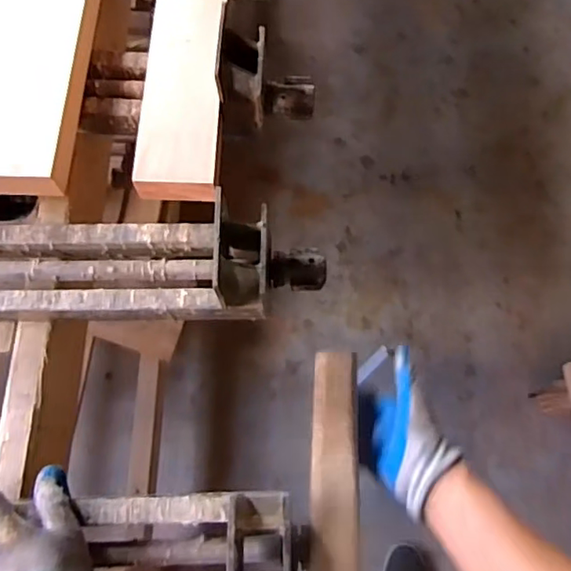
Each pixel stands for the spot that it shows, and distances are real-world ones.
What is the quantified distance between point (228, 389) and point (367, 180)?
0.680 meters

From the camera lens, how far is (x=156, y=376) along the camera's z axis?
4.052 ft

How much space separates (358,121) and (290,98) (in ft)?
3.115

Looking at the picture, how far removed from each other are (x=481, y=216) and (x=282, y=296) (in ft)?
1.908

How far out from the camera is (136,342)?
1227 mm

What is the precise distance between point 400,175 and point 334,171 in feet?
0.617

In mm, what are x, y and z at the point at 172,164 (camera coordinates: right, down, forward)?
(-126, -140, 650)

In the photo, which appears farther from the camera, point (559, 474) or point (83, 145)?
point (559, 474)

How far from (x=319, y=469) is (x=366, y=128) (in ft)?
4.052

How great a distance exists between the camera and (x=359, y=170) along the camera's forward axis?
1578mm

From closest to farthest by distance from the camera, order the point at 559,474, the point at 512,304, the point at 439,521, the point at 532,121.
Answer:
the point at 439,521 < the point at 559,474 < the point at 512,304 < the point at 532,121

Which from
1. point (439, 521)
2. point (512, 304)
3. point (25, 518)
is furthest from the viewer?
point (512, 304)

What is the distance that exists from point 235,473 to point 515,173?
1076mm

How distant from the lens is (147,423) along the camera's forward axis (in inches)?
48.18

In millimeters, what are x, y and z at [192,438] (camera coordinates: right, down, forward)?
(-217, 363, 1406)

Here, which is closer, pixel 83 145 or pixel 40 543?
pixel 40 543

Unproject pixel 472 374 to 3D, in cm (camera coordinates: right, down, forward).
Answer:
(46.7, 21.8, 137.3)

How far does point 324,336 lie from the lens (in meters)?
1.450

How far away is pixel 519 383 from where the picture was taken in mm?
1362

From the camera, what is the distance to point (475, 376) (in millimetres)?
1371

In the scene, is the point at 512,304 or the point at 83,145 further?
the point at 512,304

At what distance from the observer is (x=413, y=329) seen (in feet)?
4.713

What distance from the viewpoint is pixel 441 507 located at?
0.531 meters
